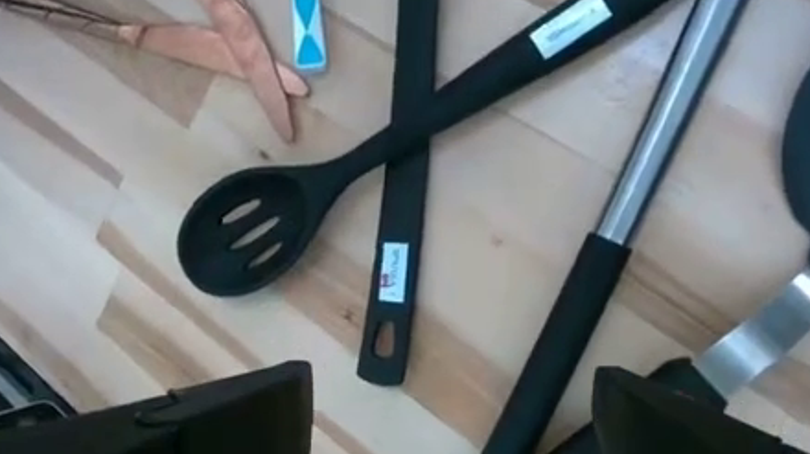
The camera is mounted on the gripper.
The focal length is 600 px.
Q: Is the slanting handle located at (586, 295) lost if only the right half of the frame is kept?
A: no
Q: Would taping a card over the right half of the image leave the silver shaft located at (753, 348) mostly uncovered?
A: no
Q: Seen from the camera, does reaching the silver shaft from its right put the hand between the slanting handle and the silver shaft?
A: no
